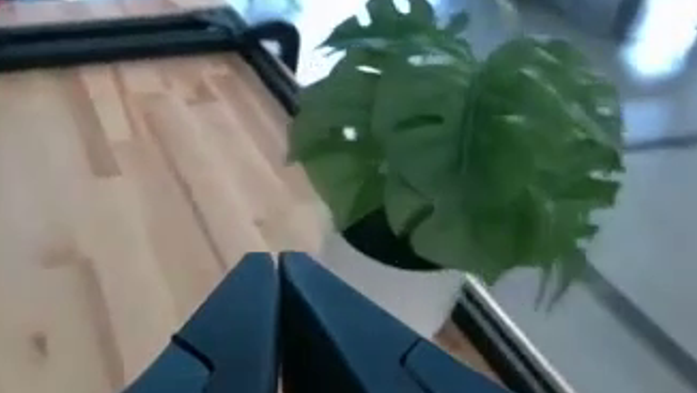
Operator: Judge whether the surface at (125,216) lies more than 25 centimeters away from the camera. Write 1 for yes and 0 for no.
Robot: 1
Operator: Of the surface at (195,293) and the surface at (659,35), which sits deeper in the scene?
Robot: The surface at (659,35)
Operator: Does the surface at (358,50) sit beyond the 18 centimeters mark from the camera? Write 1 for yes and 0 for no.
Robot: 1
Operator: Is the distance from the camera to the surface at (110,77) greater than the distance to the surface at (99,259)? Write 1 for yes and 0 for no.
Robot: 1
